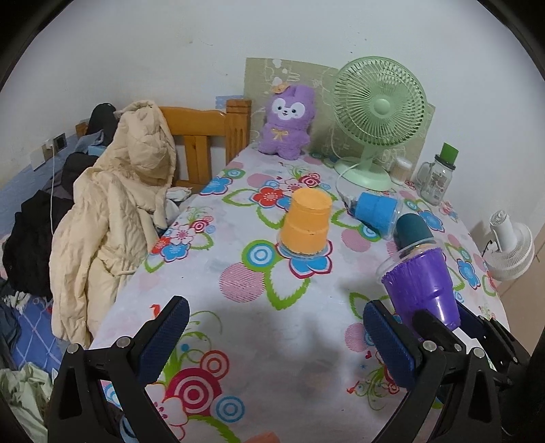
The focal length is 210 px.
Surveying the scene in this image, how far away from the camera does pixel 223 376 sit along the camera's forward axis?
0.552 feet

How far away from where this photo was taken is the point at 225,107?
562 mm

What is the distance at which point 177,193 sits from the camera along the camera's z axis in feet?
2.103

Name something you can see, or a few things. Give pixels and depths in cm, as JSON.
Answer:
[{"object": "blue cup", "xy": [376, 210], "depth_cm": 32.7}, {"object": "orange cup", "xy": [307, 222], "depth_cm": 25.9}]

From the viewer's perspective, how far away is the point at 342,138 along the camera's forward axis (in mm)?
574

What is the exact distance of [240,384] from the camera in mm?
165

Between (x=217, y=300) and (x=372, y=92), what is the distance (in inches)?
17.76

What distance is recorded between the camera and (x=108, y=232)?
0.330 metres

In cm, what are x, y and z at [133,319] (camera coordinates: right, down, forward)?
(-16.6, 9.6, 19.1)

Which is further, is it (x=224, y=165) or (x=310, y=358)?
(x=224, y=165)

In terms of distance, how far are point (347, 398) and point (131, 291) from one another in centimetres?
28.2

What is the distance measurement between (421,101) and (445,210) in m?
0.363

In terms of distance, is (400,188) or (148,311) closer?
(148,311)

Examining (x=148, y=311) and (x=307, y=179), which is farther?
(x=307, y=179)

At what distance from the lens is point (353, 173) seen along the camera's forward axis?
0.495 metres

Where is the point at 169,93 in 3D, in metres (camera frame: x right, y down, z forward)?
(-0.370, -0.505, 0.535)

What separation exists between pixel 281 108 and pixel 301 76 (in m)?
0.134

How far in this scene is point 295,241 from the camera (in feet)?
0.919
